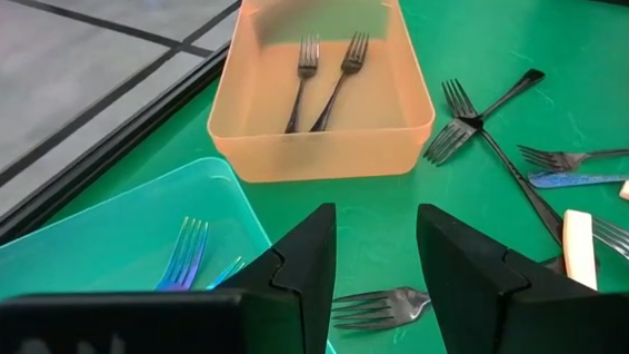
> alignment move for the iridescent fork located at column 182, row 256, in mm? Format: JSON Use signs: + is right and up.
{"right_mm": -135, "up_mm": -111}
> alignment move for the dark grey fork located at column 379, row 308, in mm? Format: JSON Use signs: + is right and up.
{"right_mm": 15, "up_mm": -132}
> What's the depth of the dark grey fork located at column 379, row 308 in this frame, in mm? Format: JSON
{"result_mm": 254}
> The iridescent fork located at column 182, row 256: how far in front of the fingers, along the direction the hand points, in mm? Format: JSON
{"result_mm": 137}
